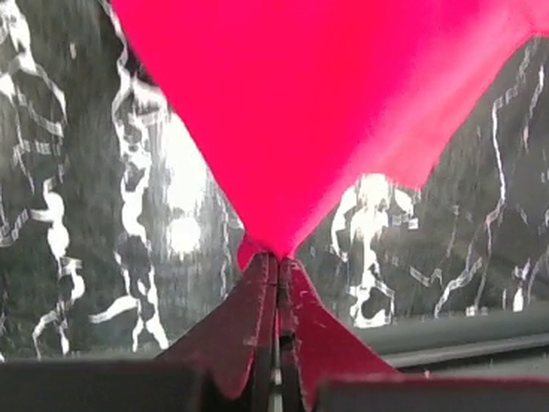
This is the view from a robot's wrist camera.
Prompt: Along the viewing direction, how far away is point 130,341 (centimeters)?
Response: 29.4 centimeters

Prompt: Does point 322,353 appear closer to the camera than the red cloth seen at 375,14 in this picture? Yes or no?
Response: yes

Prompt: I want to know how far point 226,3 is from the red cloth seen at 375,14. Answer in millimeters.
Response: 59 millimeters

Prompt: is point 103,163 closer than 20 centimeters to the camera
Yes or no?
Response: no

